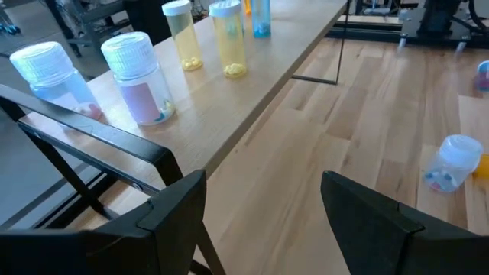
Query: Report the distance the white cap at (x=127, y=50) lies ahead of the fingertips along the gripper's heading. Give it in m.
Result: ~0.077 metres
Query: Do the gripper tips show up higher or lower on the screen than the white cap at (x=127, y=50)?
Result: lower
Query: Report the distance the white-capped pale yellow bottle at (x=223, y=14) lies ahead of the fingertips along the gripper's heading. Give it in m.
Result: ~0.127 metres
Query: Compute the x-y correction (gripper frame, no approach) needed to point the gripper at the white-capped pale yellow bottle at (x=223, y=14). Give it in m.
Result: left 0.029 metres, up 0.083 metres
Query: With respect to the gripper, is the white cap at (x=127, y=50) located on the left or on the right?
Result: left
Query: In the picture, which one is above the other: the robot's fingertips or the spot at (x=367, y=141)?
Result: the spot at (x=367, y=141)
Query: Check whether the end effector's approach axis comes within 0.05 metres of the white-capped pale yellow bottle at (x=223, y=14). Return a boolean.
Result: false
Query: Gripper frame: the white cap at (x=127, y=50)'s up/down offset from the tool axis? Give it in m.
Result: up 0.055 metres
